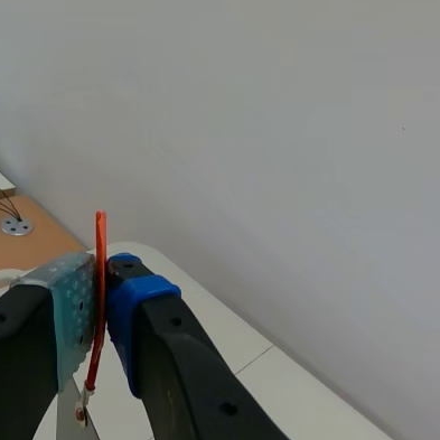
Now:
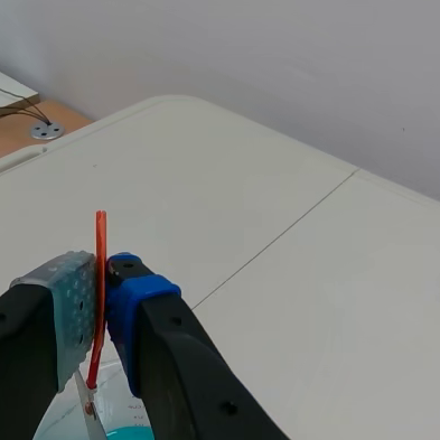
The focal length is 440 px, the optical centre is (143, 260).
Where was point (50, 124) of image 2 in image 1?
[21, 221]
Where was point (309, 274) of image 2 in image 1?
out of view
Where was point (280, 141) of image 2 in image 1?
[216, 306]
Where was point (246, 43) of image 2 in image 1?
[204, 209]
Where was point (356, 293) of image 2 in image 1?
out of view
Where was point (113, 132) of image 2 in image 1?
hidden
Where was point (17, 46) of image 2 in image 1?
[5, 142]
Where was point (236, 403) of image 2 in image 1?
on the gripper
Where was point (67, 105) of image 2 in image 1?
[40, 205]
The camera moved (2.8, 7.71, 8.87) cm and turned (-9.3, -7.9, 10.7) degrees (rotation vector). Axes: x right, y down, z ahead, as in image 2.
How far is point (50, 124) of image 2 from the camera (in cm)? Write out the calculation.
Match in image 1: (21, 221)
Lens distortion: small
With the camera's turn undone = (21, 221) rotated by (9.3, 7.9, -10.7) degrees = (70, 168)
Parallax in y = 168 - 124 = 44 px
Pixels from centre = 168 - 260 = -92 px
Depth = (focal length · move down - pixels from centre · move ahead) / parallax = (440 · 7.71 - (-92) · 8.87) / 44 = (3392.4 - (-816.04)) / 44 = 4208.44 / 44 = 95.6 cm
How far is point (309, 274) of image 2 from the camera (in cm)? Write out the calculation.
Match in image 1: out of view, so can't triangulate
Depth by eye ≈ 37.2 cm
